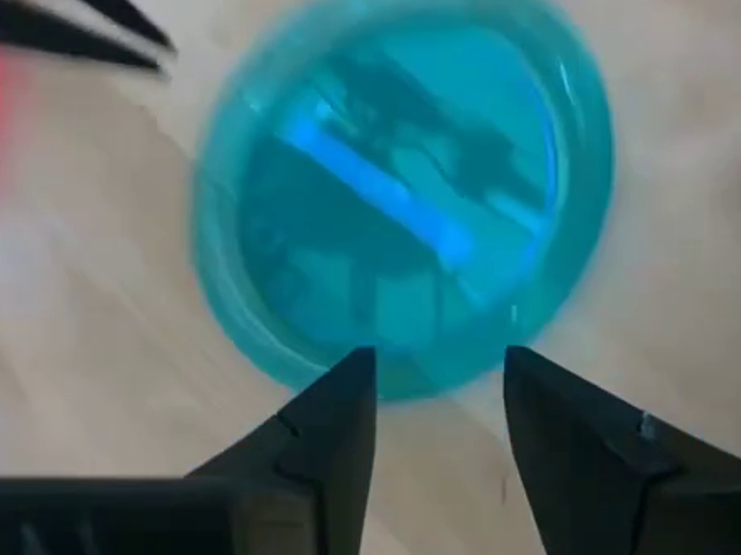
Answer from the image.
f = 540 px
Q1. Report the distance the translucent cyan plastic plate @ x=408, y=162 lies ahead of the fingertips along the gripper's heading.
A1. About 10.4 centimetres.

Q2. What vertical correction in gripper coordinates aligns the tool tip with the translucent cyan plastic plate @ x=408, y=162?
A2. 2.5 centimetres up.

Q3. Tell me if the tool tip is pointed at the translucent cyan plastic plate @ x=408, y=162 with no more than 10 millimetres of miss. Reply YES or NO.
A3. NO.

